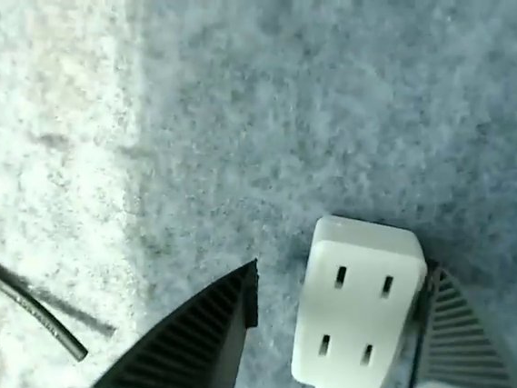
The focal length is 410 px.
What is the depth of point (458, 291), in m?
0.108
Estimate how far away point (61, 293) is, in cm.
14.6
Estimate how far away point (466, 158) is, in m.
0.109
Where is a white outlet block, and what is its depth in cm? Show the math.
Pixel: (367, 268)
Edges: (301, 299), (405, 321)
Size in the image = sqrt((405 - 301)^2 + (321 - 299)^2) = 106 px
True size ≈ 2.8 cm
Distance from the camera = focal length * true size / size in the image = 410 * 2.8 / 106 = 10.8 cm
